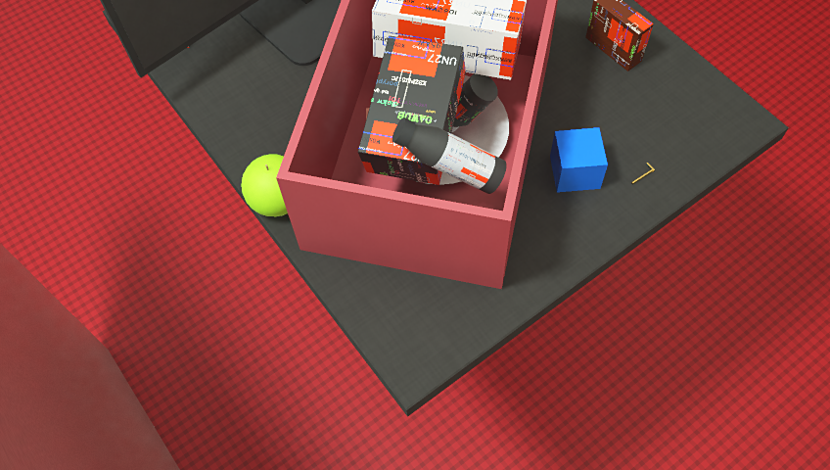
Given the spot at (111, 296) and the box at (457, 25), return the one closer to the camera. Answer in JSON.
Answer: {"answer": "box at (457, 25)"}
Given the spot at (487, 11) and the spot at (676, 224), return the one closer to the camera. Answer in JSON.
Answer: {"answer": "spot at (487, 11)"}
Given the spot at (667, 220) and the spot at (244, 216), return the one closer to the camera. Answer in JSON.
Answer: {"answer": "spot at (667, 220)"}
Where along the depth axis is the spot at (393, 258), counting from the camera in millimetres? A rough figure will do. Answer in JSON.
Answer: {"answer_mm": 1015}
